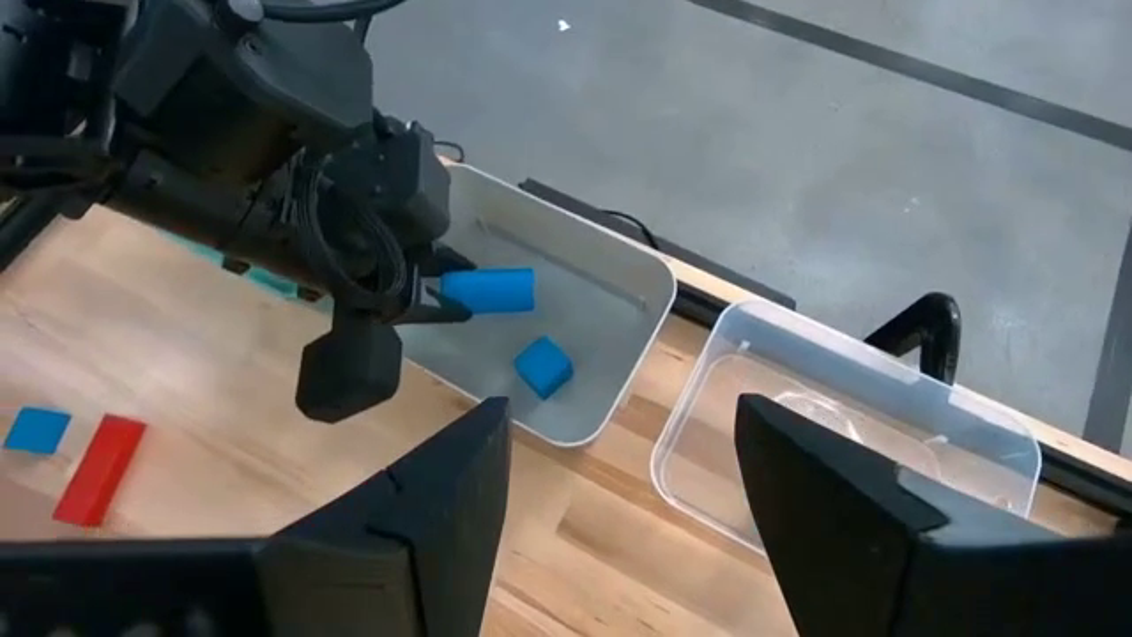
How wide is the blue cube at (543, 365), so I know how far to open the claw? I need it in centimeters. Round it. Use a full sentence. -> The width of the blue cube at (543, 365) is 4 centimeters.
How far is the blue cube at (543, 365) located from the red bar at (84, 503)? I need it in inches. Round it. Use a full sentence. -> Measured point to point, the blue cube at (543, 365) and the red bar at (84, 503) are 13 inches apart.
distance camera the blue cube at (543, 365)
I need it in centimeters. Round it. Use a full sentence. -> The blue cube at (543, 365) appears at a camera distance of 41 centimeters.
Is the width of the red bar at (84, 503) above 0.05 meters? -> No
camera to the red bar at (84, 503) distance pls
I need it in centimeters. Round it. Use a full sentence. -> From where the picture was taken, the red bar at (84, 503) is about 40 centimeters away.
